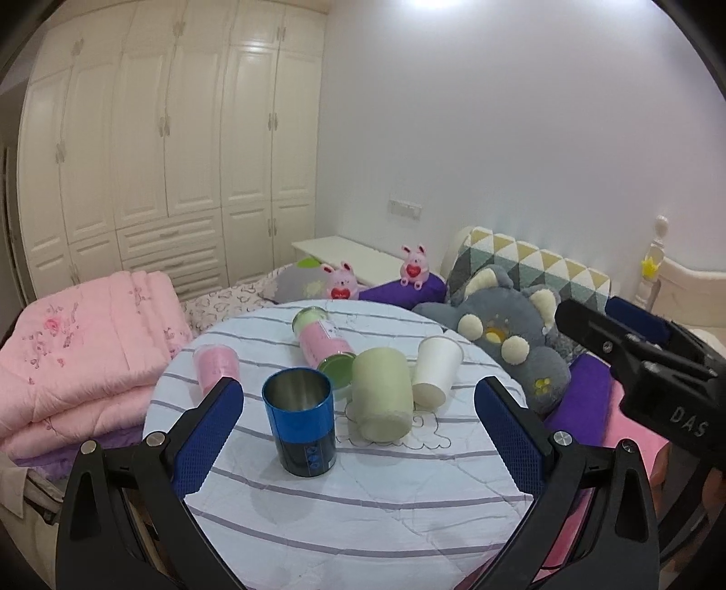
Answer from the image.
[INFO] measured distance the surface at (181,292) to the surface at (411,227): 5.4 ft.
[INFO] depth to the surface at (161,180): 4.5 ft.
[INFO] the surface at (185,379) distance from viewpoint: 1.2 ft.
